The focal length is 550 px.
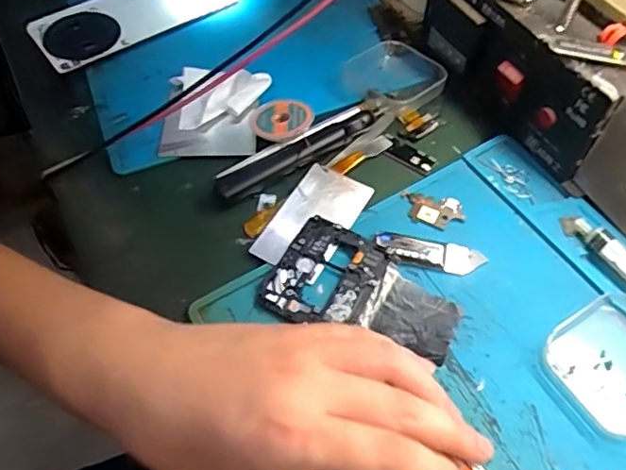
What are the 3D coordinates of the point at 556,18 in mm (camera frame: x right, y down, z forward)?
(144, -128, 317)

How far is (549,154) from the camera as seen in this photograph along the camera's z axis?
13.69 inches

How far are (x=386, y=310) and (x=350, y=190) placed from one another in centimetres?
8.8

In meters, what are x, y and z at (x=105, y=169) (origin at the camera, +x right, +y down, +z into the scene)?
(-0.140, -0.045, 0.376)

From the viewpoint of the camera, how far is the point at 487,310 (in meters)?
0.316

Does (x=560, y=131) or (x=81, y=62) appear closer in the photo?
(x=560, y=131)

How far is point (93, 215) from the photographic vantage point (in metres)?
0.374

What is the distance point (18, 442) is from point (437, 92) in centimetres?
113.5

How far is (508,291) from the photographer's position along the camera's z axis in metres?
0.322

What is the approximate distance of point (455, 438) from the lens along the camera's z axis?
0.250 meters

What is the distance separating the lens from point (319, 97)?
0.410m

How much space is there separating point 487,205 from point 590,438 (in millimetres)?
144

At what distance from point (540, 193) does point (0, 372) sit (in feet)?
3.668

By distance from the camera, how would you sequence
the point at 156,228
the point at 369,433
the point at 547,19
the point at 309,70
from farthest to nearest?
the point at 309,70, the point at 156,228, the point at 547,19, the point at 369,433

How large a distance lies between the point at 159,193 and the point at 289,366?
184 millimetres

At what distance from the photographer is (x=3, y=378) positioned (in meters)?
1.125

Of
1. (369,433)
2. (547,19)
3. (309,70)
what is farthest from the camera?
(309,70)

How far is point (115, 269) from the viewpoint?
35.3cm

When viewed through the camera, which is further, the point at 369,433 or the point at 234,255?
the point at 234,255

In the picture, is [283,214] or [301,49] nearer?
[283,214]

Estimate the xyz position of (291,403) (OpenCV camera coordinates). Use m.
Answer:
(-0.009, 0.068, 0.227)

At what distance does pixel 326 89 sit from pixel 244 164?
0.306 ft

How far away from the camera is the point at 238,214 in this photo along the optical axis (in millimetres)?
359
